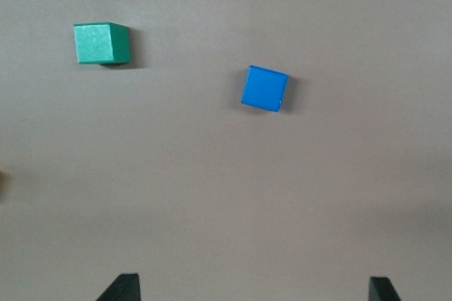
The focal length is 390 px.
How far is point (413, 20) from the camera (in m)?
0.518
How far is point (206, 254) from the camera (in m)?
0.592
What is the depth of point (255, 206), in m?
0.575
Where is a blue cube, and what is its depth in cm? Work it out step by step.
Pixel: (264, 90)
Edges: (244, 83), (284, 94)
Size in the image = sqrt((284 - 244)**2 + (94 - 83)**2) = 41 px
Physical size ~ 5.2 cm
Depth = focal length * physical size / size in the image = 390 * 5.2 / 41 = 49.5 cm
